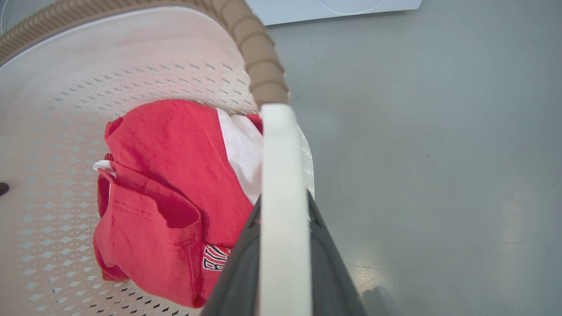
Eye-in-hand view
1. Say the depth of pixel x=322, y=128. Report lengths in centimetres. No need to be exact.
~36 centimetres
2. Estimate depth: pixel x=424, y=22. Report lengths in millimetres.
~338 millimetres
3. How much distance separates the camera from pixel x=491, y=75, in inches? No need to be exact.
~13 inches
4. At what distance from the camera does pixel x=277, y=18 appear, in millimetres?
~371 millimetres
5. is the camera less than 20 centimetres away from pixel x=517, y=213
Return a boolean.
false
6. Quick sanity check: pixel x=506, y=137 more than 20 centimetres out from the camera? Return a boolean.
true
